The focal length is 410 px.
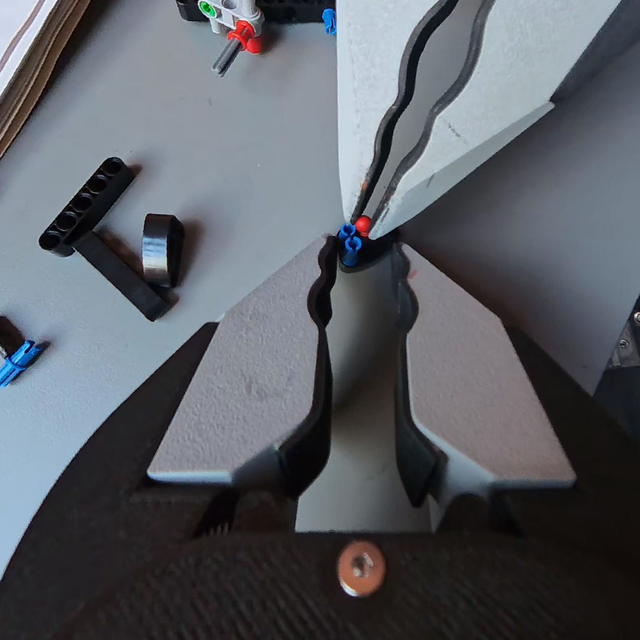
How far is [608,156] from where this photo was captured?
15.8 centimetres

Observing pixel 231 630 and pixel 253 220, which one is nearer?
pixel 231 630

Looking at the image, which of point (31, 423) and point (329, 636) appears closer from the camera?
point (329, 636)

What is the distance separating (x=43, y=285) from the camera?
0.494ft

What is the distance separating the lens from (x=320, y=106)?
0.527ft

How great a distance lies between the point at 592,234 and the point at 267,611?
0.17m

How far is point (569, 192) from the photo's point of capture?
156 mm

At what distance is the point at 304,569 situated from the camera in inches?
2.10

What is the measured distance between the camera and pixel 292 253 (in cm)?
15.3

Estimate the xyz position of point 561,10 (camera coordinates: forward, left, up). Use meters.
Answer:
(0.080, -0.055, 0.070)

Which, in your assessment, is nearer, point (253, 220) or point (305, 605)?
point (305, 605)

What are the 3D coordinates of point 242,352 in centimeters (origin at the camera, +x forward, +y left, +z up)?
(9.0, 1.6, -0.6)

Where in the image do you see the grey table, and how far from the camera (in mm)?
(222,140), 158 mm

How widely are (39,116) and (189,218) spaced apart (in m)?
0.07

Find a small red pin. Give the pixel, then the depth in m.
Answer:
(362, 222), 0.133 m

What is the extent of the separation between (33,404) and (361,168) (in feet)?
0.42

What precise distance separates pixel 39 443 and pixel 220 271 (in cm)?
7.7

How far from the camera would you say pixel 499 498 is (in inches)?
2.45

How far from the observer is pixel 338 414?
0.14 metres
